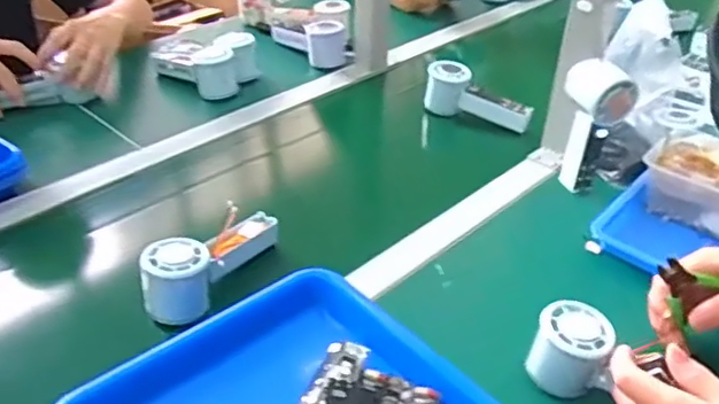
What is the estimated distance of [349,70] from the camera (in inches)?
40.11

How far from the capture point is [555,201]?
30.48 inches

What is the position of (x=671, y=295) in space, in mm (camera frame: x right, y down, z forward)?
(251, 75, 547)

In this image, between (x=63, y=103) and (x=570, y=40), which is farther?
(x=63, y=103)

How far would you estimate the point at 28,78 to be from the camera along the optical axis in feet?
2.95

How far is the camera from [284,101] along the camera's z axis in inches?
37.49

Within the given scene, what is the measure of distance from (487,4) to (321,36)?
44.1 centimetres

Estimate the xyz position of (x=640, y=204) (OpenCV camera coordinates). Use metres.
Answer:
(0.316, 0.003, 0.764)

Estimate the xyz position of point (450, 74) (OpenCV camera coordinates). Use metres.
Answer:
(0.125, -0.176, 0.932)

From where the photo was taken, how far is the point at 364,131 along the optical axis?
1.25m

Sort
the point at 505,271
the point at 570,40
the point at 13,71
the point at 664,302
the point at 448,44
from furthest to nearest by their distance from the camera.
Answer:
the point at 448,44 > the point at 13,71 > the point at 570,40 > the point at 505,271 > the point at 664,302

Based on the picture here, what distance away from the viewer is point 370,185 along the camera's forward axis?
1.33m

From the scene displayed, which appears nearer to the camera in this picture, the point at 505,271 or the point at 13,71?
the point at 505,271

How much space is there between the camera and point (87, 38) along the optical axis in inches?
35.98

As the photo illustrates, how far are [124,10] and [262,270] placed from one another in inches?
22.11

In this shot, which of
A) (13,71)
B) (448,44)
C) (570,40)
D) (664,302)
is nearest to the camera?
(664,302)

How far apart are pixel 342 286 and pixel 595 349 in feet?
0.68

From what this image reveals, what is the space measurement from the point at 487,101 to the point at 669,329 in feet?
1.46

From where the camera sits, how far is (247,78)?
38.44 inches

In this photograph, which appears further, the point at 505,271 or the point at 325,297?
the point at 505,271

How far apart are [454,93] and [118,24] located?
1.652ft

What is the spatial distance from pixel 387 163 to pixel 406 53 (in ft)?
0.75

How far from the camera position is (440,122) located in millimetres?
964
